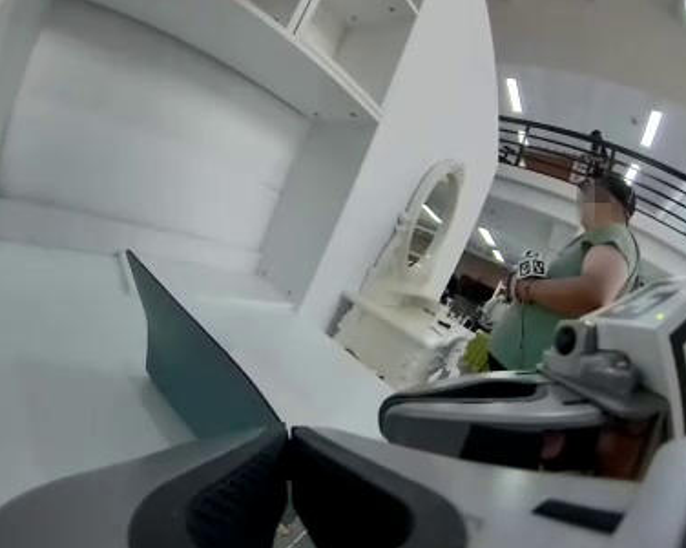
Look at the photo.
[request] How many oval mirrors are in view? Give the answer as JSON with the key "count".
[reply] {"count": 1}
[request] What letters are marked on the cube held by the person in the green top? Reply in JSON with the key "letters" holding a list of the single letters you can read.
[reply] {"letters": ["E", "V"]}
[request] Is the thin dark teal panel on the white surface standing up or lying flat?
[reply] The thin dark teal panel is standing up on its edge.
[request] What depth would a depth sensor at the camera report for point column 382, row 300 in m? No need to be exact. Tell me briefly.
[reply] About 1.28 m.
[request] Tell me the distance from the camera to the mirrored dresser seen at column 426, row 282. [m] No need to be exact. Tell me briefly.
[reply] Around 1.81 m.
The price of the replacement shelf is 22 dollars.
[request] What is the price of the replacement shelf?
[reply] The replacement shelf costs 22 dollars.
